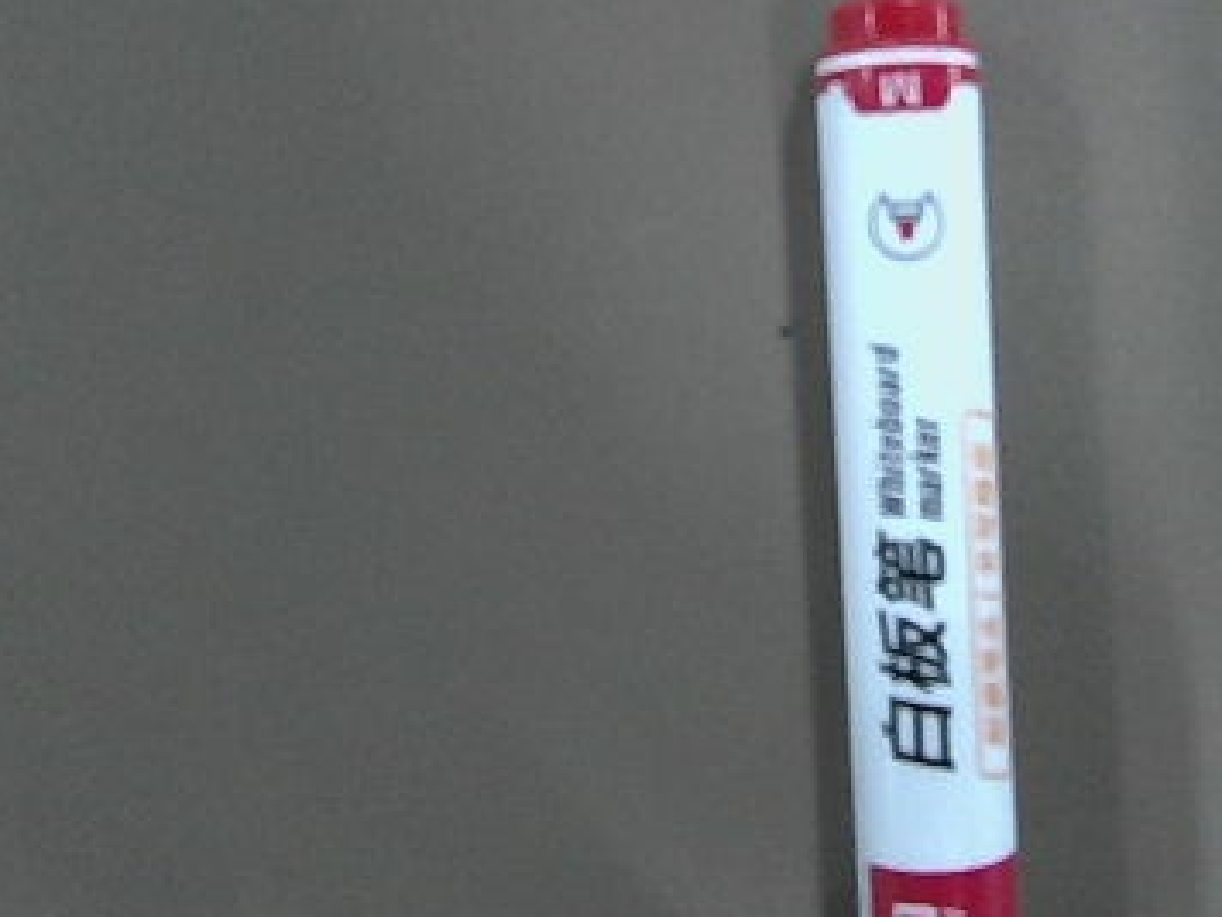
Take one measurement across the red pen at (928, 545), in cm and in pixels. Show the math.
Real size ≈ 1.5 cm
Opposite edges: (837, 550), (999, 542)
Size in pixels = √((999 - 837)² + (550 - 542)²) = 162 px
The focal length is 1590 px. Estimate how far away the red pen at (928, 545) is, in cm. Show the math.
Distance from the camera = focal length · real size / size in pixels = 1590 · 1.5 / 162 = 14.7 cm
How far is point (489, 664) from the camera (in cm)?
15.8
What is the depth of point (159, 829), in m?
0.157
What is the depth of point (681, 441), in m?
0.159
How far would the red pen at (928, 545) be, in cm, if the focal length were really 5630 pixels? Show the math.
Distance from the camera = focal length · real size / size in pixels = 5630 · 1.5 / 162 = 52.1 cm
